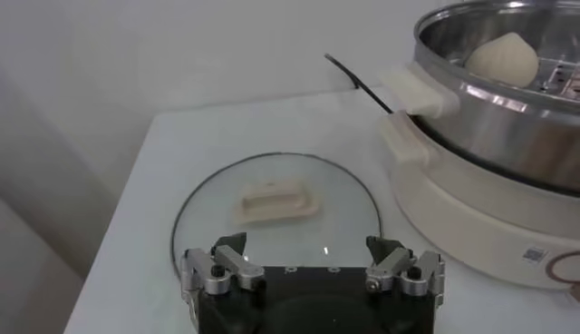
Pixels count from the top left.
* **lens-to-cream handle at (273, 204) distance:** 39.7 centimeters
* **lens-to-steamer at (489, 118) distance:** 25.1 centimeters
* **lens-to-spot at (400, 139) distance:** 33.3 centimeters
